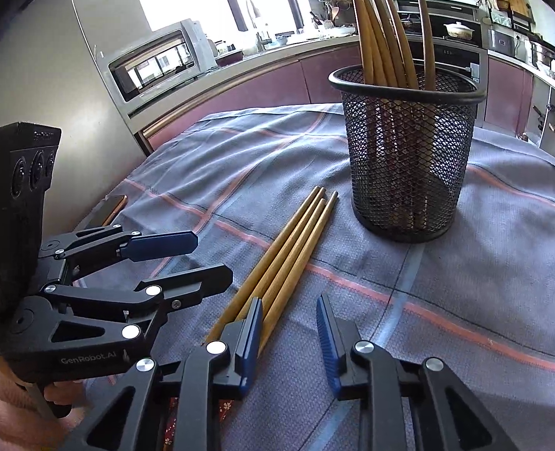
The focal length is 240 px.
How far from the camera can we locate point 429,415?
0.04 meters

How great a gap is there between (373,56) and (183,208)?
0.21 metres

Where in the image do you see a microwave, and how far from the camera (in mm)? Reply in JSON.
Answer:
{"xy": [156, 65], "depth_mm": 588}

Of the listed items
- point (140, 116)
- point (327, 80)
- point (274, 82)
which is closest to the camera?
point (140, 116)

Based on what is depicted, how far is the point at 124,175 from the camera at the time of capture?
435 mm

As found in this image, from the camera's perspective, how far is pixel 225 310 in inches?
5.20

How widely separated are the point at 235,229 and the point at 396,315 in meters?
0.13

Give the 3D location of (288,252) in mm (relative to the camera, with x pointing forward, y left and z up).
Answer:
(152, -7, -18)

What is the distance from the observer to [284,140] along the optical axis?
264 mm

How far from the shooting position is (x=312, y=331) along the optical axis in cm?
11.5

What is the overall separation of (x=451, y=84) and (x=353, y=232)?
126 mm

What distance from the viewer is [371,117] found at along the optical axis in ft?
0.32

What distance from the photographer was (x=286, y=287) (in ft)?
0.44

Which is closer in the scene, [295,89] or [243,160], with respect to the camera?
[243,160]

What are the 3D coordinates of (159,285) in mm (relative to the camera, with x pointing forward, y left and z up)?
(105, 60, -29)

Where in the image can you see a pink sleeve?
[2,411]

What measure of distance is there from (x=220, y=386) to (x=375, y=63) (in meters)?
0.19

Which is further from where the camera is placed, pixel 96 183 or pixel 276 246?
pixel 96 183

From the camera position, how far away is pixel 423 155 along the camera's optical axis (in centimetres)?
9.5

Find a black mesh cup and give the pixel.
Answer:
(406, 153)
